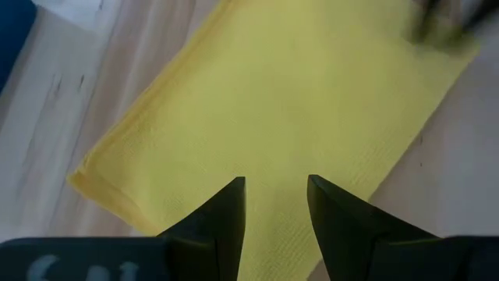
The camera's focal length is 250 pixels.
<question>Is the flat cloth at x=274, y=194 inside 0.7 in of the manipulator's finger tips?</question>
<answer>No.</answer>
